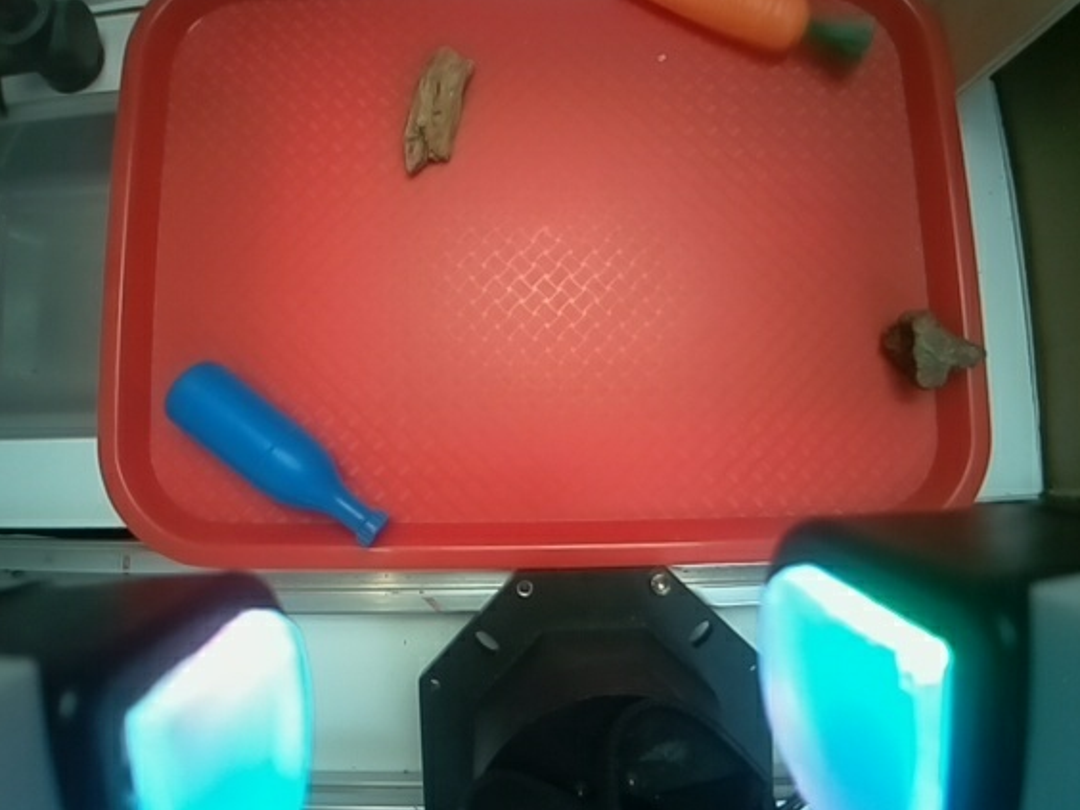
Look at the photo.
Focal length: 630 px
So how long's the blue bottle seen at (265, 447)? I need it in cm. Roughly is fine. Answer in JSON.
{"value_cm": 11}
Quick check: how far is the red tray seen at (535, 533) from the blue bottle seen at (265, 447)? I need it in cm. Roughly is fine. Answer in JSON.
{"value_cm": 12}
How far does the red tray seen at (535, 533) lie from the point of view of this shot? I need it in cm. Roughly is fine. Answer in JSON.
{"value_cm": 28}
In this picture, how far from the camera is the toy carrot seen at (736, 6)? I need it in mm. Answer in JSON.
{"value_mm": 301}
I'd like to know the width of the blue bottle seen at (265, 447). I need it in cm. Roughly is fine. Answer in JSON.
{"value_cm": 3}
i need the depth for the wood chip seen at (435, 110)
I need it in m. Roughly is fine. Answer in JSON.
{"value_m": 0.29}
